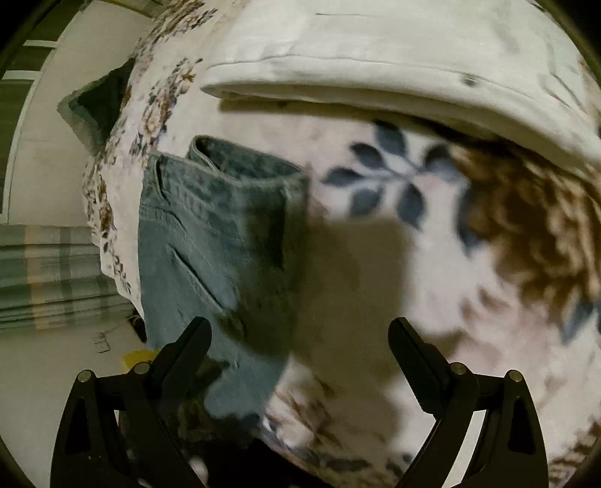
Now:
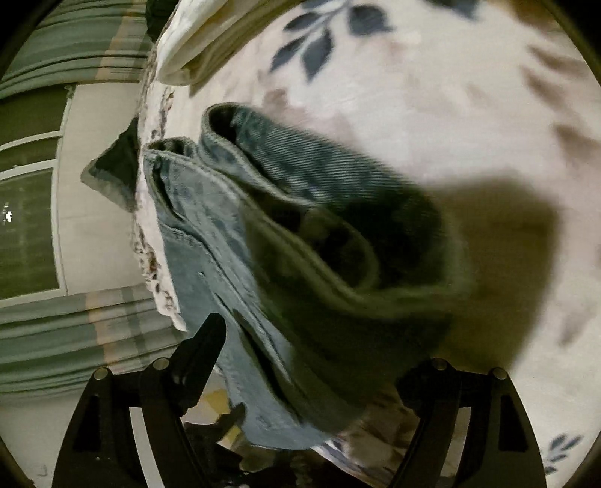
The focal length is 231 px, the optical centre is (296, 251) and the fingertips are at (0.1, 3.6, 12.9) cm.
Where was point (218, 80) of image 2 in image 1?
[259, 126]
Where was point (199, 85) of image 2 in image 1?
[233, 106]
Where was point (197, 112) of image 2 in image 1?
[225, 136]
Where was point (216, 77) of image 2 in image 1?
[259, 122]
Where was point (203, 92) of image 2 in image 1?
[238, 120]
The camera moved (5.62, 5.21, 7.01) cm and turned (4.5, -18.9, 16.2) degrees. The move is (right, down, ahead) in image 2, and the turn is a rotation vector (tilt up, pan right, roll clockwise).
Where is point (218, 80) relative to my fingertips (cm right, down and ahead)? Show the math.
Match in image 1: (259, 126)
Lens distortion: too large to triangulate
Estimated depth ≈ 16.1 cm
Right of the camera ≈ -7.3 cm
Down from the camera ≈ -15.9 cm
Offset = (right, down, depth) - fingertips = (-7.3, -15.9, 16.1) - (0.1, 3.6, 12.9) = (-7.4, -19.5, 3.2) cm
Between the fingers? no
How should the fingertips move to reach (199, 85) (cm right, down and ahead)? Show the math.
Match in image 1: (233, 106)
Lens distortion: too large to triangulate
Estimated depth ≈ 19.4 cm
Right of the camera ≈ -11.1 cm
Down from the camera ≈ -18.9 cm
Offset = (right, down, depth) - fingertips = (-11.1, -18.9, 19.4) - (0.1, 3.6, 12.9) = (-11.2, -22.5, 6.5) cm
Between the fingers? no
